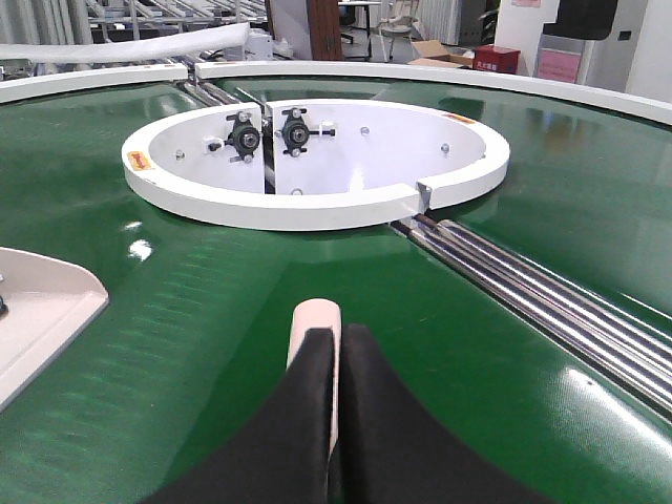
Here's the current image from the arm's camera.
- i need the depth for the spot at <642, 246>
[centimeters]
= 65.0
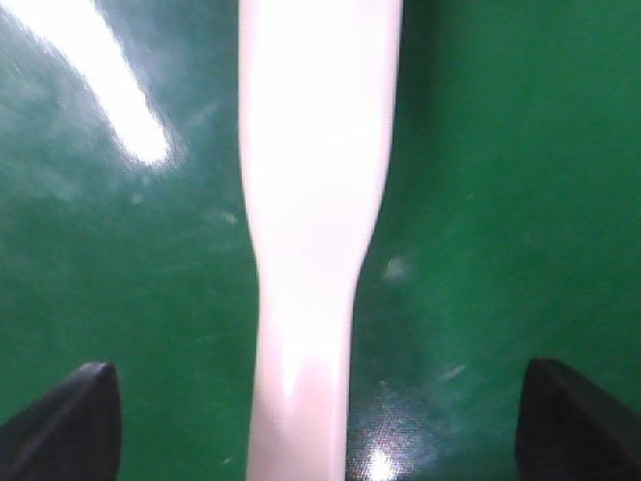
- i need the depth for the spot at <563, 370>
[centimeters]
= 11.2
